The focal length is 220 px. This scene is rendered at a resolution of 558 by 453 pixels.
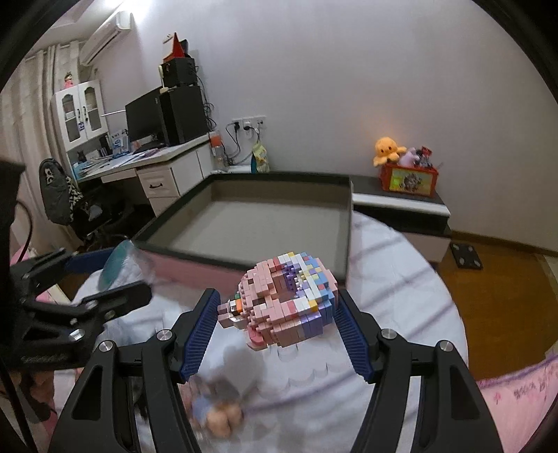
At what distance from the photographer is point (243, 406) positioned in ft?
0.44

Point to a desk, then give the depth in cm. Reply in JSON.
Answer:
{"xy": [157, 171], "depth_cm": 100.9}

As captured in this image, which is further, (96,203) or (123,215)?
(123,215)

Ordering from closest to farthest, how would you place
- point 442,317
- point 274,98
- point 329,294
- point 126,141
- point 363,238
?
point 329,294
point 442,317
point 363,238
point 274,98
point 126,141

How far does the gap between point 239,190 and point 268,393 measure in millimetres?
350

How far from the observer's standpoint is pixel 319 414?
0.12 metres

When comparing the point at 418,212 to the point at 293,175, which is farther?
the point at 418,212

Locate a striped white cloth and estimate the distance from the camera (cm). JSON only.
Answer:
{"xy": [401, 279], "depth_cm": 21.7}

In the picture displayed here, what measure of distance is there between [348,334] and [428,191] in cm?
122.4

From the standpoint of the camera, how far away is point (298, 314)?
9.1 cm

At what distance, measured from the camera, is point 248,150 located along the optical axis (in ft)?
4.42

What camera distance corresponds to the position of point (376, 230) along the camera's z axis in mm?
296

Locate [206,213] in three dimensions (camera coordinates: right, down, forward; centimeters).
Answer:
(-12.7, -4.7, 38.5)

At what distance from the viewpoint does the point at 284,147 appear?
1278 millimetres

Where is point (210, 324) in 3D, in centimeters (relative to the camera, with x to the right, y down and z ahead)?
(-3.0, 4.1, 9.3)

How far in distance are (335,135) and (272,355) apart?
49.27 inches

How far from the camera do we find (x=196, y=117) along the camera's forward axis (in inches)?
44.91

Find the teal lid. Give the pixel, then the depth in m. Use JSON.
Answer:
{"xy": [113, 265], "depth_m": 0.134}

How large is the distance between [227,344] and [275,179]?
0.940 feet

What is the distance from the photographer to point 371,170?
1.19m
